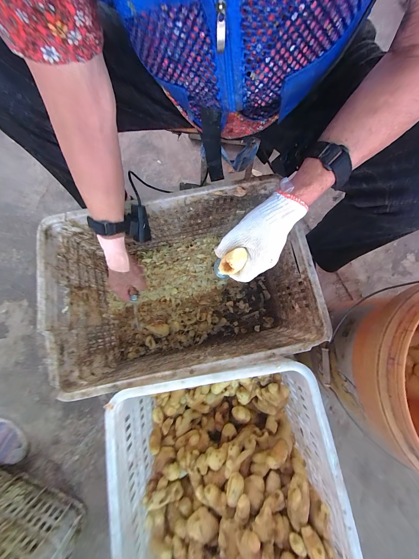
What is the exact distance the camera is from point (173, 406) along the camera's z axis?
1.678 ft

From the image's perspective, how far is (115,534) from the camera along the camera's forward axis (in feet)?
1.069

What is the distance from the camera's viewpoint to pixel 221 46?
0.649 feet

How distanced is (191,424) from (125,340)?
11.46 inches

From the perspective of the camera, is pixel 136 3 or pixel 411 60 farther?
pixel 411 60

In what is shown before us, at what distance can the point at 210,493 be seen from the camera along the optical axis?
41.4 centimetres

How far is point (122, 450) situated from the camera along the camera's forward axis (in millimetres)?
370

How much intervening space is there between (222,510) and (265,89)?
2.225ft

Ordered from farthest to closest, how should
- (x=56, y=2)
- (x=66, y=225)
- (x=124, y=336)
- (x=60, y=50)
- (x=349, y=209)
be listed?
(x=124, y=336) → (x=66, y=225) → (x=349, y=209) → (x=60, y=50) → (x=56, y=2)

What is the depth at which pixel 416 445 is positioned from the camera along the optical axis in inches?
10.66

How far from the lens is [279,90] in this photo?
0.818 feet

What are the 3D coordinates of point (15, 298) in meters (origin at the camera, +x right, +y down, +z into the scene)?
(-0.641, 0.061, 0.696)

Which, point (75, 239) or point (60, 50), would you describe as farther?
point (75, 239)

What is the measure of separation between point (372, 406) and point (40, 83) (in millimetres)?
604

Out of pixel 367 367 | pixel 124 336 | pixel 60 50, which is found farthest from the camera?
pixel 124 336

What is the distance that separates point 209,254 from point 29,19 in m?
0.521

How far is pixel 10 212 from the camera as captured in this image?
750mm

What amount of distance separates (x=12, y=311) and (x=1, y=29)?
0.761m

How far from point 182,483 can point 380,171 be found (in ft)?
2.217

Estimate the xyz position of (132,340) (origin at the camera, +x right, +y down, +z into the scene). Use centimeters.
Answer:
(-23.1, 18.2, 63.4)

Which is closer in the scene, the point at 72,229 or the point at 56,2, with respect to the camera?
the point at 56,2

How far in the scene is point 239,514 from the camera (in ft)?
1.226

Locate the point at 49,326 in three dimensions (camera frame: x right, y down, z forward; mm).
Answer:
(-304, 89, 401)
